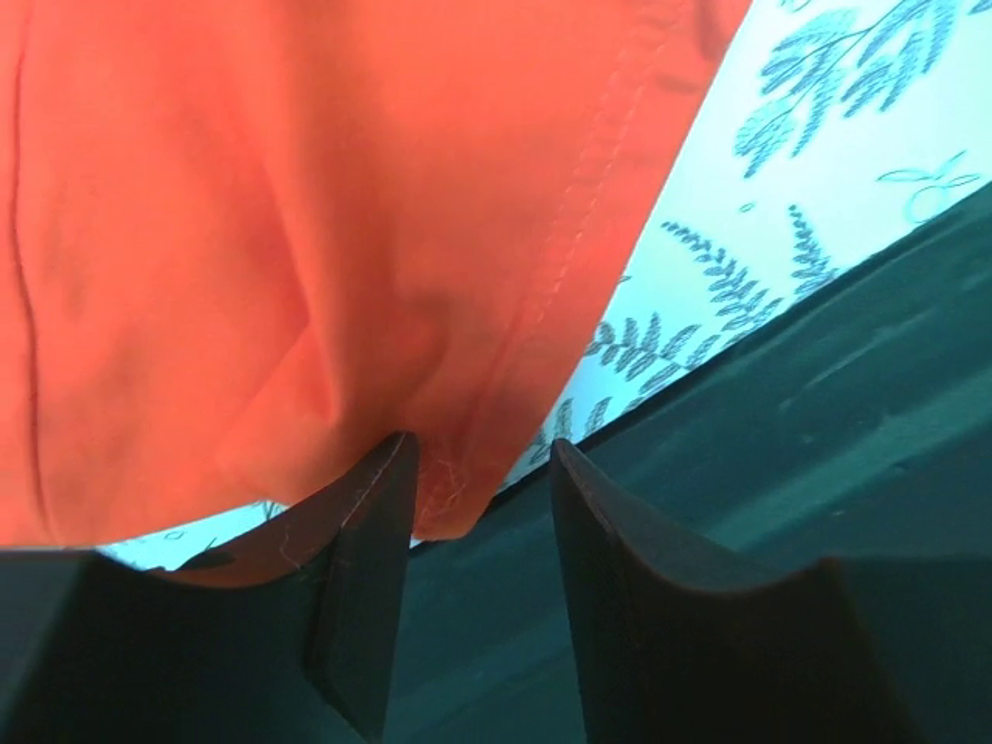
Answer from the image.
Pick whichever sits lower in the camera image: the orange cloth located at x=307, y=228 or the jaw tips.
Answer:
the jaw tips
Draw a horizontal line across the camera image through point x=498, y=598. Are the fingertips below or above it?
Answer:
above
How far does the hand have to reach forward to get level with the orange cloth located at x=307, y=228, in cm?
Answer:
1.3
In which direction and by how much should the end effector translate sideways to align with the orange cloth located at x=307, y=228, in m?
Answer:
left: 0.032
